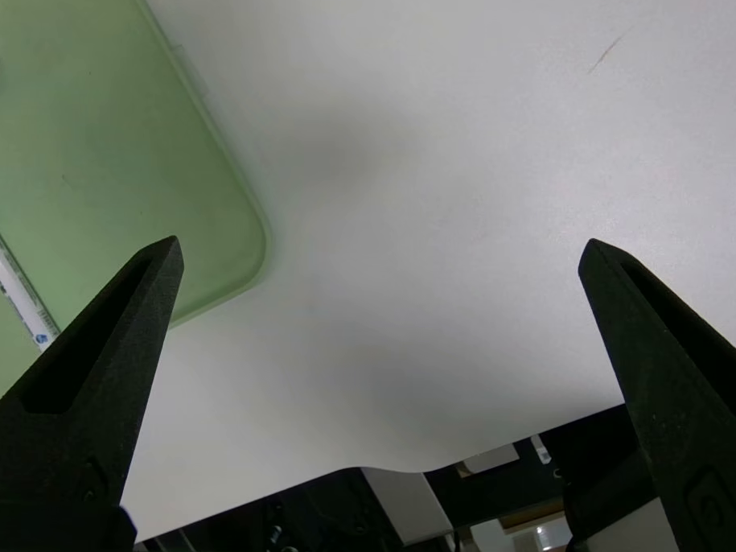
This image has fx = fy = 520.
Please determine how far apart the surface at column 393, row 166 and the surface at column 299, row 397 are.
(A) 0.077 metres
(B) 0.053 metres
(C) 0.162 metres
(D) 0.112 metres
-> C
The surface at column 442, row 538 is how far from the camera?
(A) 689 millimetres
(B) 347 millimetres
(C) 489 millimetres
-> C
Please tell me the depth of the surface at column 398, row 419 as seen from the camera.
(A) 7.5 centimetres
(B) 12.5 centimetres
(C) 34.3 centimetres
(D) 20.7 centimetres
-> C
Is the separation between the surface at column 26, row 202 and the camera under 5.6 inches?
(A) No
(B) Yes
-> A
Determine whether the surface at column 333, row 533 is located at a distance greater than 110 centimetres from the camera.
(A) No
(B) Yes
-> A
